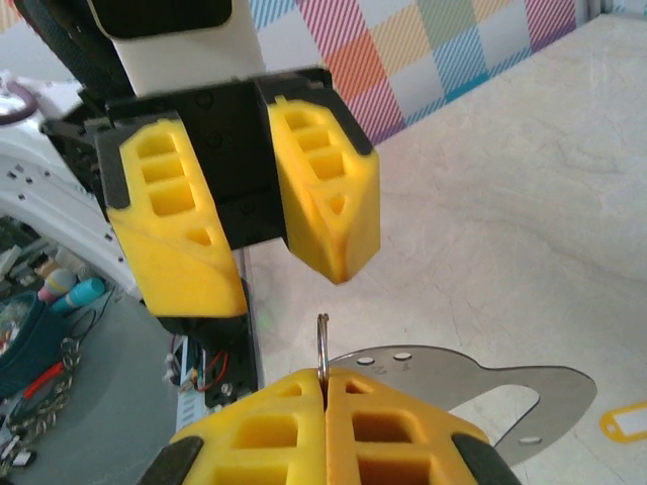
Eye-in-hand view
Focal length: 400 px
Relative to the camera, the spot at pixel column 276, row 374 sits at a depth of 46.6 cm.
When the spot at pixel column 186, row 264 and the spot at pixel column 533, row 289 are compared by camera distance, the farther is the spot at pixel column 533, row 289.
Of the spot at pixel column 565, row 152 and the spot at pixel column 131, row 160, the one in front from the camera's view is the spot at pixel column 131, row 160.
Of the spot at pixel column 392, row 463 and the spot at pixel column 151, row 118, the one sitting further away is the spot at pixel column 151, row 118.
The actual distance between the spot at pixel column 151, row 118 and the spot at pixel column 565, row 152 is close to 51.5 cm.
